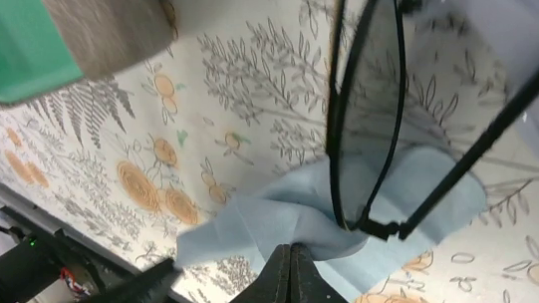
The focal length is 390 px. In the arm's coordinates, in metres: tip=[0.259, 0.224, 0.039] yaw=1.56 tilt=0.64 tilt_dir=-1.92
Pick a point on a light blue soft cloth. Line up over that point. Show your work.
Light blue soft cloth: at (291, 211)
Spot straight below the gripper: (305, 238)
Error right in the picture ≈ -0.009 m
Error up in the picture ≈ 0.007 m
Picture right, in the arm's axes = (cos(yaw), sin(yaw)) = (cos(1.56), sin(1.56)) = (0.011, 1.000)
Picture up, in the arm's axes = (-sin(yaw), cos(yaw)) = (-1.000, 0.011)
Move = error right * picture right + error up * picture up = -0.009 * (0.011, 1.000) + 0.007 * (-1.000, 0.011) = (-0.007, -0.009) m
Target = tip + move = (0.259, 0.224) + (-0.007, -0.009) = (0.252, 0.215) m
Length of the move = sqrt((-0.007)^2 + (-0.009)^2) = 0.011 m
Lined up before the move (within 0.02 m)? 0.011 < 0.02, so yes
